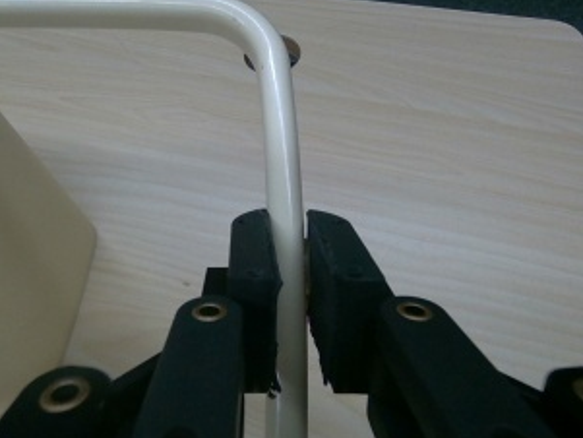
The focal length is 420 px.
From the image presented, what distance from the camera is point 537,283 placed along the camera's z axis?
0.276m

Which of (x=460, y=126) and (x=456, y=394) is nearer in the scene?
(x=456, y=394)

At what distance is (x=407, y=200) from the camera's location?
303 millimetres

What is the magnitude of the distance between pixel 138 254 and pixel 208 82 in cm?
16.4

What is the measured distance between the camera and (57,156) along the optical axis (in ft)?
1.061

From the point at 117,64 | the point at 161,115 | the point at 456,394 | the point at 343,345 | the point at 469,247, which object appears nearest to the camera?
the point at 456,394

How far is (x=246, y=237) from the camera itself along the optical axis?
86 mm

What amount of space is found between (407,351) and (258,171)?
0.857ft

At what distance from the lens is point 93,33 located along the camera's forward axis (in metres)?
0.388

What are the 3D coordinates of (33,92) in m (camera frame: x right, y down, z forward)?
(-0.232, -0.114, 0.356)

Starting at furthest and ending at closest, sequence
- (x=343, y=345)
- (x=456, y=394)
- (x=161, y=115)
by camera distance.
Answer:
(x=161, y=115) → (x=343, y=345) → (x=456, y=394)

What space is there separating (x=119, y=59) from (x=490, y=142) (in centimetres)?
32.1

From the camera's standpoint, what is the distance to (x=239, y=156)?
322mm

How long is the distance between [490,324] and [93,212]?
0.908 ft

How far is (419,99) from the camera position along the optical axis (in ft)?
1.128

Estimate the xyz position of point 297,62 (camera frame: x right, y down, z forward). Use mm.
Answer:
(4, -135, 365)

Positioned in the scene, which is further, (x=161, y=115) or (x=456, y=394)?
(x=161, y=115)

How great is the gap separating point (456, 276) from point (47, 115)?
34.5 cm

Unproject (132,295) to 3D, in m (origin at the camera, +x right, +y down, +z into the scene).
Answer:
(-0.106, 0.051, 0.272)

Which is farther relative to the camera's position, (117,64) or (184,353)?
(117,64)

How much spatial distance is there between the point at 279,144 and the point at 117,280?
0.225 metres

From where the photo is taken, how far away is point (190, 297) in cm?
27.1

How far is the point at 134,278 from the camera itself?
27.7 centimetres
